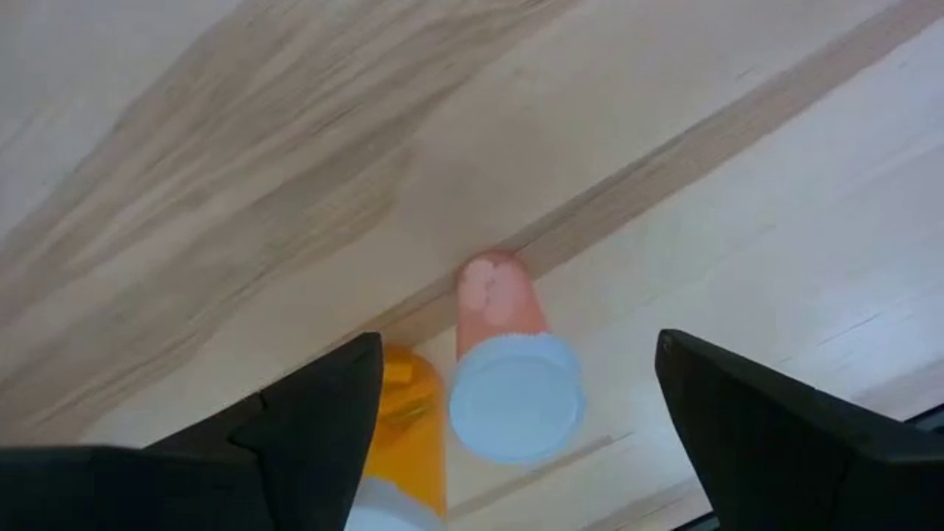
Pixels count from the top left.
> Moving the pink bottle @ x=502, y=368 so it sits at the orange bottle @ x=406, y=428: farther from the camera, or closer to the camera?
Farther.
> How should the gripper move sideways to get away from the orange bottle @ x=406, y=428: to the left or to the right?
Right.
